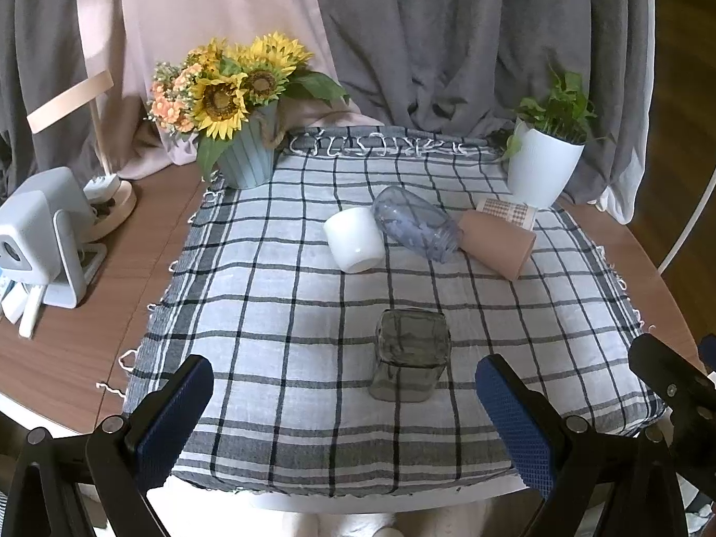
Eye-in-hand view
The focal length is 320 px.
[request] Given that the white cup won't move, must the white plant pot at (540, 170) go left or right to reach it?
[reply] left
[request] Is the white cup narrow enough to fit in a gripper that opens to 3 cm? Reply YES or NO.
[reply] NO
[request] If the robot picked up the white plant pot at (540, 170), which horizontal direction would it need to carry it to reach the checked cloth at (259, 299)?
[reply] left
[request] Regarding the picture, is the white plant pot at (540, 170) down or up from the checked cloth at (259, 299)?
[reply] up
